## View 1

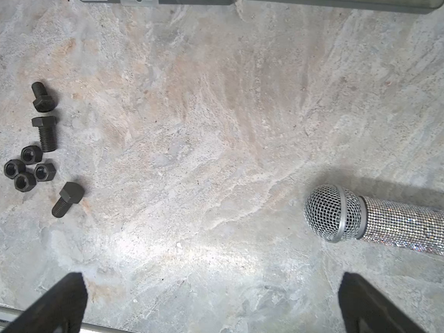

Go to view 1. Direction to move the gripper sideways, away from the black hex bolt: right.
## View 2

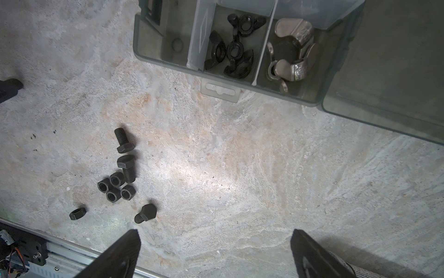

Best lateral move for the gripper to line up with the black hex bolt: left.
